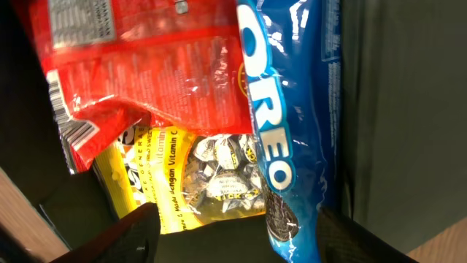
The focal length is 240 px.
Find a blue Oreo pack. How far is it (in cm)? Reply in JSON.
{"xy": [289, 28], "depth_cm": 9.1}
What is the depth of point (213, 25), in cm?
11.8
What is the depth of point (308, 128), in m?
0.105
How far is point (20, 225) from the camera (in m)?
0.265
